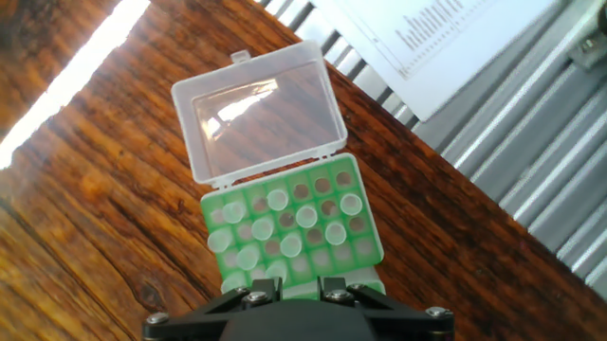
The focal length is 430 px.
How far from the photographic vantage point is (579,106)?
0.440 metres

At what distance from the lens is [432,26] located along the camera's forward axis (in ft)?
1.449

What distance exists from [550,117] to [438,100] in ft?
0.378

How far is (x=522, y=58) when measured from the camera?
44.0 centimetres

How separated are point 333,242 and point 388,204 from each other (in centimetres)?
16.2

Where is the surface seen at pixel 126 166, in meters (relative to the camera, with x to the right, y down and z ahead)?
(-0.196, 0.000, 0.468)

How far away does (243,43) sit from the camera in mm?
455

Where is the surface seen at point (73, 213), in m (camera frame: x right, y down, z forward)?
(-0.256, 0.052, 0.474)

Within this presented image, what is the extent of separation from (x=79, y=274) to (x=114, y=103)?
0.193 meters

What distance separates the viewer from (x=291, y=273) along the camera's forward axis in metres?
0.322

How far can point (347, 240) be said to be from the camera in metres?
0.322

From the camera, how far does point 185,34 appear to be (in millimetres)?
459

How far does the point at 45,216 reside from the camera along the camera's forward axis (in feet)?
1.562

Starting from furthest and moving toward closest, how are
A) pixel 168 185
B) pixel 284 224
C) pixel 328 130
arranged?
1. pixel 168 185
2. pixel 328 130
3. pixel 284 224

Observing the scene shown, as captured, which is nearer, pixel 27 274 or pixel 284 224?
pixel 284 224

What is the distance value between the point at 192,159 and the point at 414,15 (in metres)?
0.271

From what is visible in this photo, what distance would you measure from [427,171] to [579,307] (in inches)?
8.27

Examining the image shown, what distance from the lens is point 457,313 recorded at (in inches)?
17.84

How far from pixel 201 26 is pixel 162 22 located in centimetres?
4.2

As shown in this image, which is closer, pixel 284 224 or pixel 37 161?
pixel 284 224

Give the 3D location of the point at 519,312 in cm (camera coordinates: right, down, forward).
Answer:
(22.2, 15.2, 44.9)

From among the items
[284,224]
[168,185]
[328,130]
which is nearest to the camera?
[284,224]
